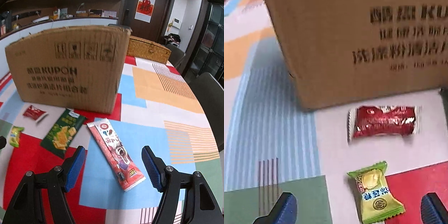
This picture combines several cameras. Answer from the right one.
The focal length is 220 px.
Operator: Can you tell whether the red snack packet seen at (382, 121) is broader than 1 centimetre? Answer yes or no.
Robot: yes
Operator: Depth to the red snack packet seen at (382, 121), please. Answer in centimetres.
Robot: Looks like 17.7 centimetres.
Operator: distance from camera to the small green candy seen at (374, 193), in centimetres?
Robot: It's roughly 14.8 centimetres from the lens.
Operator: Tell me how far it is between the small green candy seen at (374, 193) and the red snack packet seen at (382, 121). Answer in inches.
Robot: Roughly 2.4 inches.
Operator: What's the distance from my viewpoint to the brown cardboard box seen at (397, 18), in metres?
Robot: It's about 0.136 metres away.
